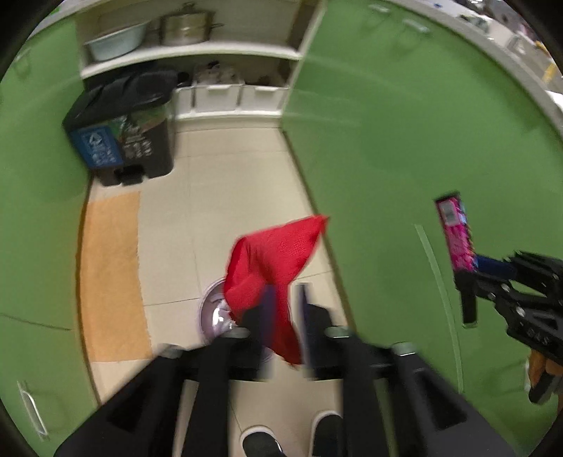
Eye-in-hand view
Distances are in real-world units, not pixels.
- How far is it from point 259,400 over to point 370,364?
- ~666 millimeters
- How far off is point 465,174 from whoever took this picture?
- 270 millimeters, roughly.
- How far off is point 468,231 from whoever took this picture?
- That's 126 millimeters.
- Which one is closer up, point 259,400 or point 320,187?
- Point 259,400 is in front.
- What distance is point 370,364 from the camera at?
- Estimated at 61 millimeters.
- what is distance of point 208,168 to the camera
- About 823 millimeters.
